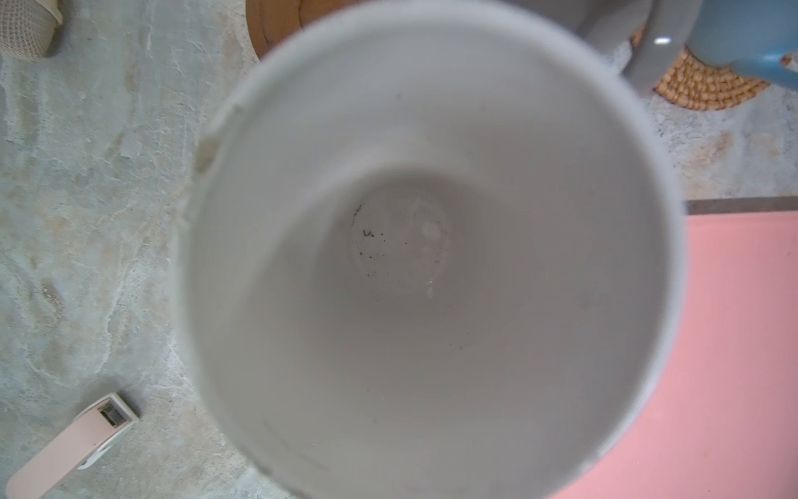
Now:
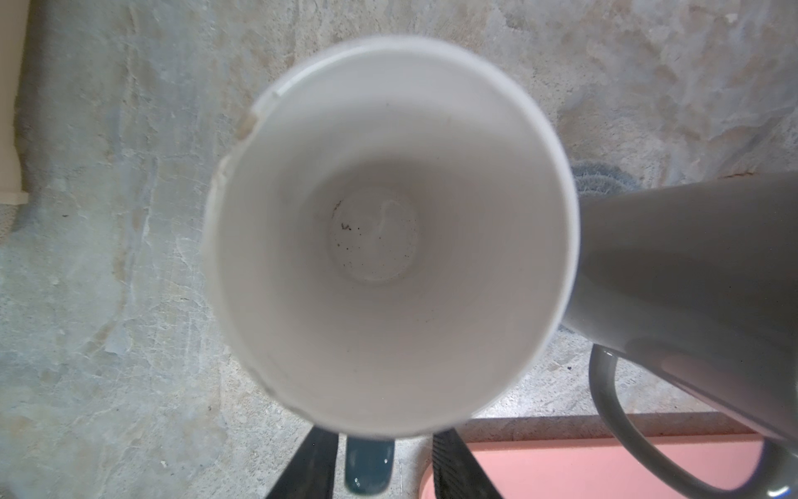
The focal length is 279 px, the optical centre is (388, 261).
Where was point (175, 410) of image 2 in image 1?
[176, 208]
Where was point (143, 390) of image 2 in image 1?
[150, 191]
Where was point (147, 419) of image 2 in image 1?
[154, 218]
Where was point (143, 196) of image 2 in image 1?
[144, 17]
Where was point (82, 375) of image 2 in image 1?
[102, 179]
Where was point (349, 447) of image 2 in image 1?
moved
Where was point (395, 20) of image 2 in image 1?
out of view
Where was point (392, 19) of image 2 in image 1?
out of view
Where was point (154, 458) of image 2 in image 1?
[161, 255]
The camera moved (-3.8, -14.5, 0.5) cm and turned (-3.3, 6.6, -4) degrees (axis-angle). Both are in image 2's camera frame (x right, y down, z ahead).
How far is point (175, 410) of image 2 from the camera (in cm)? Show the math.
Match in image 1: (176, 208)
Lens distortion: small, but non-square pixels can throw off triangulation
Depth by eye: about 17.4 cm
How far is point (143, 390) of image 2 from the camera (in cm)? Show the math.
Match in image 1: (150, 191)
Lens distortion: small, but non-square pixels can throw off triangulation
Depth by eye: about 17.1 cm
